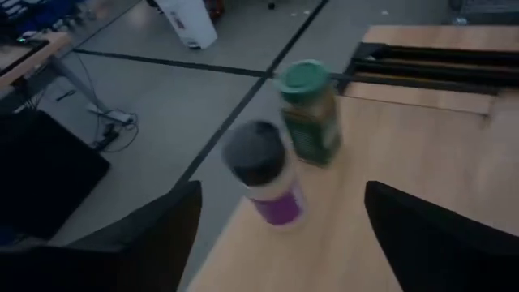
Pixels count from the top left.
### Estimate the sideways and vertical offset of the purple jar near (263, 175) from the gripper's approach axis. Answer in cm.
left 0.9 cm and down 2.3 cm

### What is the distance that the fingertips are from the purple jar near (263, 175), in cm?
6.9 cm

